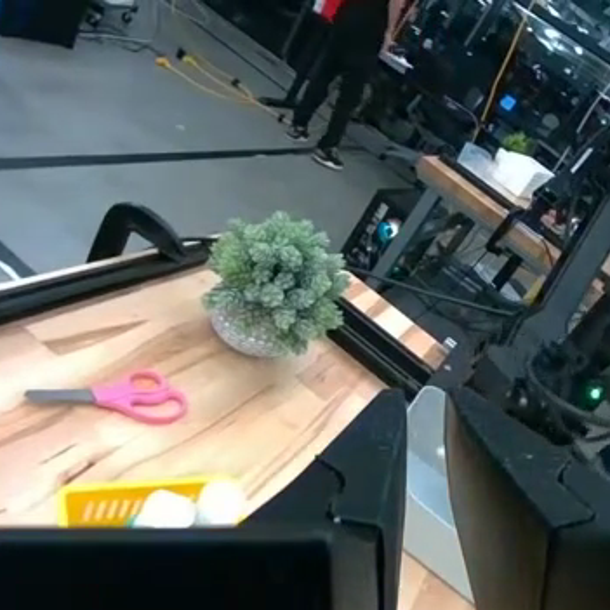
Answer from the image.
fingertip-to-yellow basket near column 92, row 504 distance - 30 centimetres
